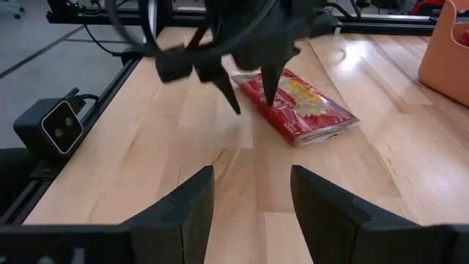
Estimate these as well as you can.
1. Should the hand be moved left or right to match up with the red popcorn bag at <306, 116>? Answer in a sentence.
I'd say right.
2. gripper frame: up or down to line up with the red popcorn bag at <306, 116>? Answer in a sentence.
It's down.
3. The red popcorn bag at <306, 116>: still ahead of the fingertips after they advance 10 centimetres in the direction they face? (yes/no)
yes
